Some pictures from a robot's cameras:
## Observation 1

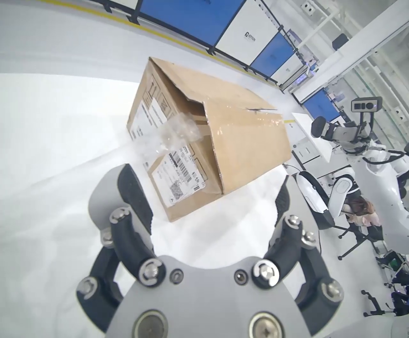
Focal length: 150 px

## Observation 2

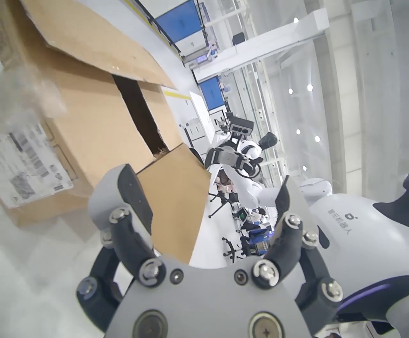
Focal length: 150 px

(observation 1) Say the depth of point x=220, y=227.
36 cm
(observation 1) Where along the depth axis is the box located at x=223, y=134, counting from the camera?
20 cm
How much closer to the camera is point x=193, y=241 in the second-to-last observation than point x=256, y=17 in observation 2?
403 cm
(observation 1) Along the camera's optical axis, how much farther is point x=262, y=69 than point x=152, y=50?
239 cm
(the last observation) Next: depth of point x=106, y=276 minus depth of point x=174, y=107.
-294 cm
